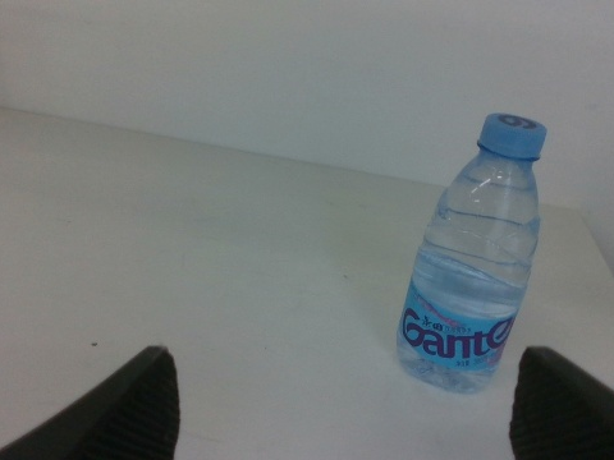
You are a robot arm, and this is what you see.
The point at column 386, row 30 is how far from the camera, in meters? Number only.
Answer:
0.577
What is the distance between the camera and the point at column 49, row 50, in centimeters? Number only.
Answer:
64.6
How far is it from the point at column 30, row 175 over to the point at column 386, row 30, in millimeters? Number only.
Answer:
365
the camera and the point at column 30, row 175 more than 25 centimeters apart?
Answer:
Yes.
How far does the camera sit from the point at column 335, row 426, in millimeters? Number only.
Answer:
320
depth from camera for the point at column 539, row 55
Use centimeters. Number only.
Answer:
56.6
